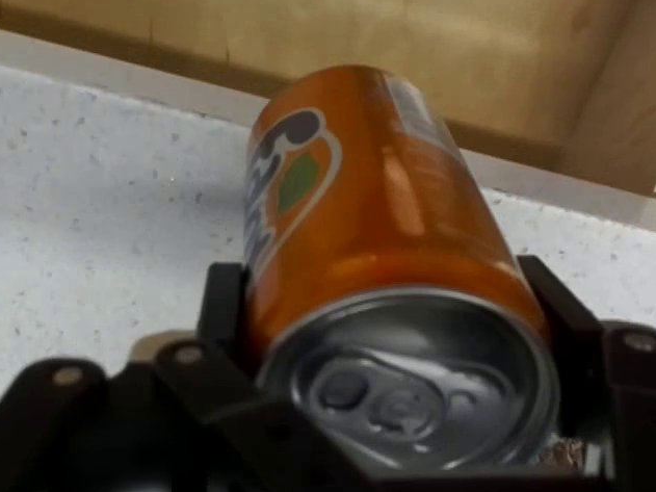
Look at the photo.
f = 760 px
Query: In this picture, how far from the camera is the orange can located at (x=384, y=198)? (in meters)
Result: About 0.146 m
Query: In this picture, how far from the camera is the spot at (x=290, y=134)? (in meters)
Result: About 0.177 m
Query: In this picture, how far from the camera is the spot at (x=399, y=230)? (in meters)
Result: About 0.138 m
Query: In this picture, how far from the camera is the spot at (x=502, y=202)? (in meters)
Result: About 0.267 m
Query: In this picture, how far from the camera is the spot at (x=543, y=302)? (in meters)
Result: About 0.151 m
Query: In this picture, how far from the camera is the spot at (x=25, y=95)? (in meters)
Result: About 0.235 m
